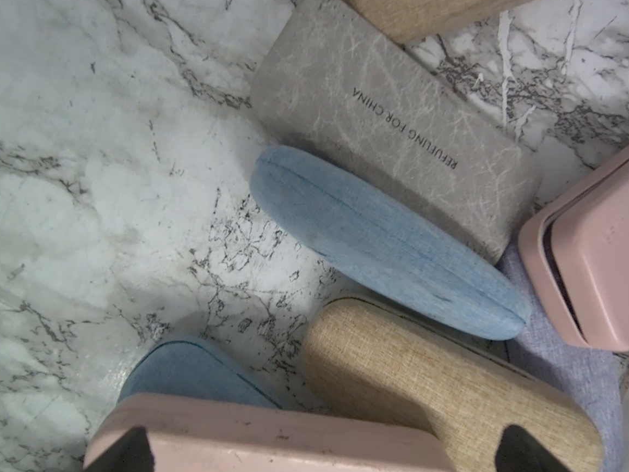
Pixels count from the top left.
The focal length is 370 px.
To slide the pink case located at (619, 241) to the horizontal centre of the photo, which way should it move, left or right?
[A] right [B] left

[B] left

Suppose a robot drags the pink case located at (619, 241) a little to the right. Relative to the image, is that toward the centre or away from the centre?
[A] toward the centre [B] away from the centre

[B] away from the centre

